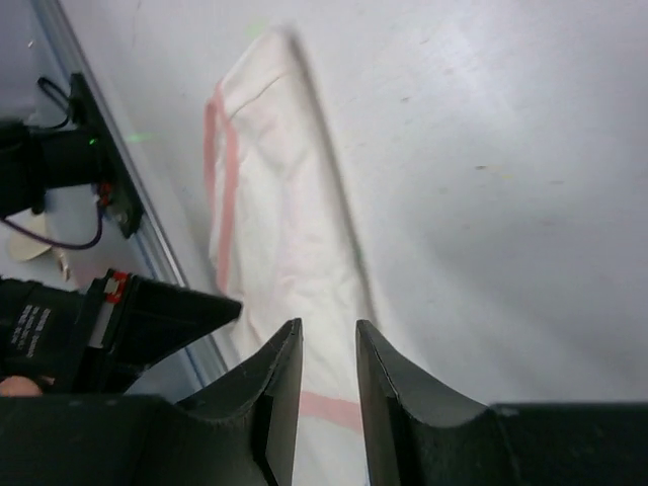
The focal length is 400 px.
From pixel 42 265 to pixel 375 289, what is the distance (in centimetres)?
234.5

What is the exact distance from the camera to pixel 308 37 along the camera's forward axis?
196 millimetres

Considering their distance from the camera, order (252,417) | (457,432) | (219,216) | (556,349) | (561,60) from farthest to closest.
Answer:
(219,216), (556,349), (561,60), (252,417), (457,432)

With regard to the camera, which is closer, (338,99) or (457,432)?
(457,432)

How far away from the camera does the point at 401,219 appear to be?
0.183m

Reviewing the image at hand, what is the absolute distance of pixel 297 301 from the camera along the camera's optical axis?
0.258 meters

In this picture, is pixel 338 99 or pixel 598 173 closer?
pixel 598 173

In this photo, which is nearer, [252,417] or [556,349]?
[252,417]

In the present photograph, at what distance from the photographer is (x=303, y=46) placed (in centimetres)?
19.9

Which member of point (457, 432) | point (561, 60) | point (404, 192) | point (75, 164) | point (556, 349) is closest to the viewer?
point (457, 432)

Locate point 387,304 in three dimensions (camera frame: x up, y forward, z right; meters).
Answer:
(-0.028, 0.203, 0.028)

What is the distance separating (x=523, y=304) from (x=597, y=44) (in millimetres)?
89

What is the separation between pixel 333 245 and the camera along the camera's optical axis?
0.218m

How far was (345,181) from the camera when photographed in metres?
0.202

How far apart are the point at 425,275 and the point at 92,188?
21.26 inches

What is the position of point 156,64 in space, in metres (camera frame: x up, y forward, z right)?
(0.152, 0.323, -0.144)

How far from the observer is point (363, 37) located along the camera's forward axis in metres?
0.172

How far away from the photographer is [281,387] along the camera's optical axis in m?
0.087

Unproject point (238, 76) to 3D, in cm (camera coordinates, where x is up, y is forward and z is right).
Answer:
(10.7, 24.5, -5.8)

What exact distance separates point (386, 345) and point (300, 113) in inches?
5.77

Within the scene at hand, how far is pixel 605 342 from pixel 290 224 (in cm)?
16.7

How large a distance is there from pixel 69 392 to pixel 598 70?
29.3 centimetres

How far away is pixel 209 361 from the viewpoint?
39.9cm
